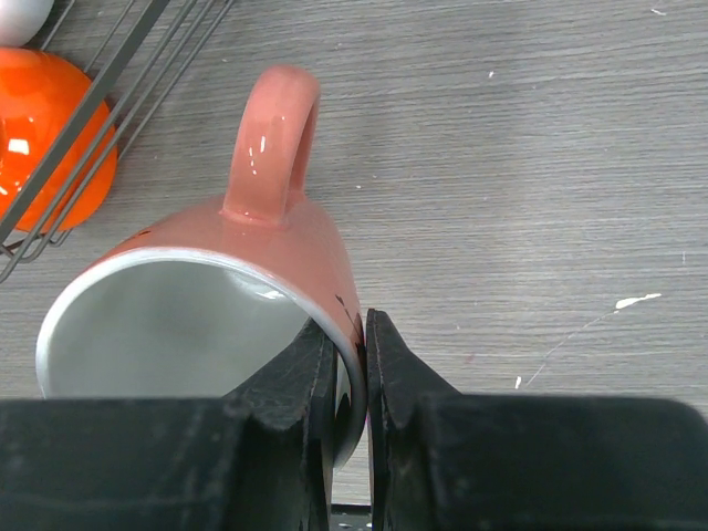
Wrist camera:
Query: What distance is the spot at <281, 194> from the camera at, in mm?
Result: 120
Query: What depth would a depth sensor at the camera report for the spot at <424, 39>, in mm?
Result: 285
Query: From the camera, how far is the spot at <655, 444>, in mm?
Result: 33
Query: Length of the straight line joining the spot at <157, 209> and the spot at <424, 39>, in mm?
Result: 205
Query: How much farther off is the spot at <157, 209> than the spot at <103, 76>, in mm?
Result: 124
